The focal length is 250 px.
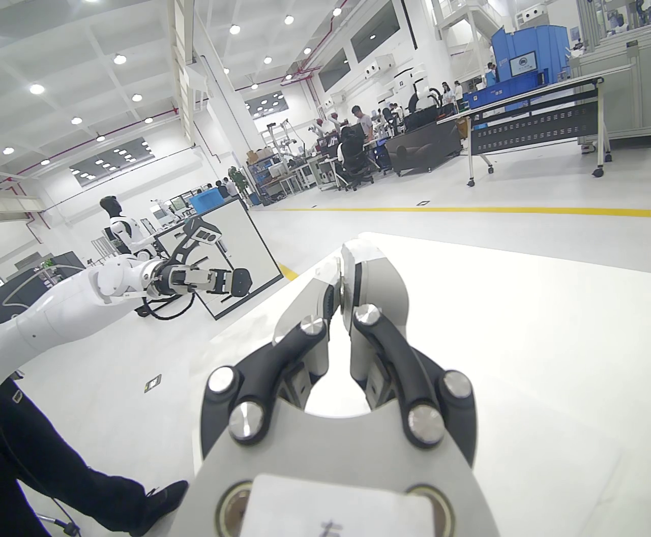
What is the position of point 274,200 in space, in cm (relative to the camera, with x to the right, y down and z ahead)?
(-140.1, -143.6, 623.0)

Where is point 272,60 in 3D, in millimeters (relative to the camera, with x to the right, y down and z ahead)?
(-1321, -4574, 5428)

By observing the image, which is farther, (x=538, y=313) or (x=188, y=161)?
(x=188, y=161)

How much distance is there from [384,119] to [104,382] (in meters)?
5.086

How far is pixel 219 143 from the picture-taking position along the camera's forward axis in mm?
5910

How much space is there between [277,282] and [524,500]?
7.697 feet

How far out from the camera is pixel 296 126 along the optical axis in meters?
6.409

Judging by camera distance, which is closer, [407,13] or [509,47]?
[509,47]

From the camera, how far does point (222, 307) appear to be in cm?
234.6

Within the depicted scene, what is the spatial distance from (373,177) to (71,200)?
6751 mm

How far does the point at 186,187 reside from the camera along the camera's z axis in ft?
19.704

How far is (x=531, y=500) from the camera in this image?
6.58 inches

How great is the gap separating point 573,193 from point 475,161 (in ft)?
6.079

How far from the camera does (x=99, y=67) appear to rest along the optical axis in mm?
3369

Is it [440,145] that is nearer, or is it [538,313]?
[538,313]

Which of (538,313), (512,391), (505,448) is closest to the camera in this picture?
(505,448)

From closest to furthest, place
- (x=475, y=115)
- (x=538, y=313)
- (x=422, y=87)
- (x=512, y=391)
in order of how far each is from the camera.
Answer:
(x=512, y=391)
(x=538, y=313)
(x=475, y=115)
(x=422, y=87)

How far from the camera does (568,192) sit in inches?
67.86

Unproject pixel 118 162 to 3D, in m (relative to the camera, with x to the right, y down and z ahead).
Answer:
(-5.081, -2.245, 5.432)

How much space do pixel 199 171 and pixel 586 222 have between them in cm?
708.2

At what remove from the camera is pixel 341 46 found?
5.933 metres

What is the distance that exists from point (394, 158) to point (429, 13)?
3798 mm

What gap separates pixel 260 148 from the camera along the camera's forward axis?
498.1cm
